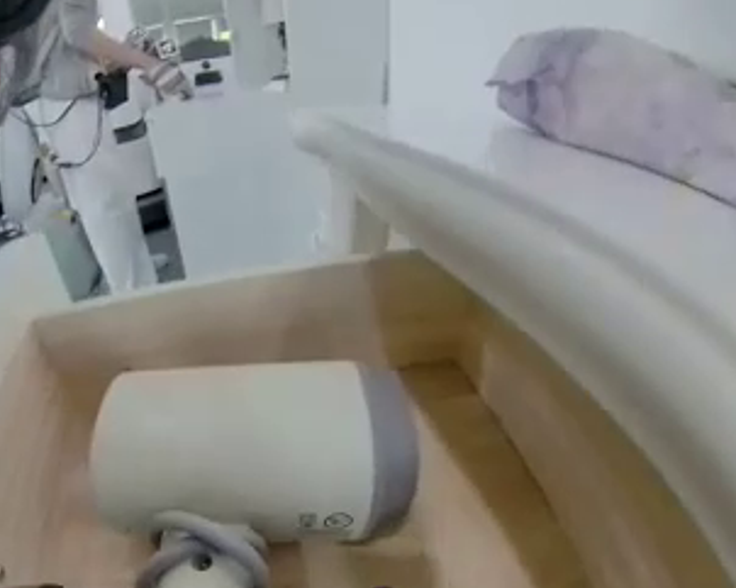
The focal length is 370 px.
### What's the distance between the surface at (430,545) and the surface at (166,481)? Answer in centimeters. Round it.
Roughly 12 cm.

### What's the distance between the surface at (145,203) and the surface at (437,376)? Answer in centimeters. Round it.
Roughly 189 cm.

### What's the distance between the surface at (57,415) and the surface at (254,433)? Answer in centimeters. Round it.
Roughly 12 cm.

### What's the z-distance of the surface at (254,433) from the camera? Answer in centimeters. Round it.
Roughly 11 cm.

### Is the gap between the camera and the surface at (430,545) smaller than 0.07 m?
No.

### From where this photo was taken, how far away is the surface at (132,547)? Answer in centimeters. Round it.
Roughly 11 cm.

